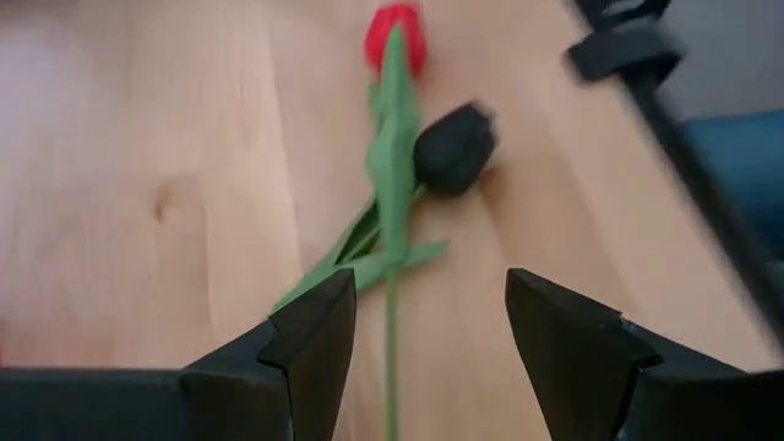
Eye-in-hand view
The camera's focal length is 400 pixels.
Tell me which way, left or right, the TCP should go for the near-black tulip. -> right
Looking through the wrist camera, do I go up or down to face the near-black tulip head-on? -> up
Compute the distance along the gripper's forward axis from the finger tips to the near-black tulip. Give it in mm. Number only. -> 81
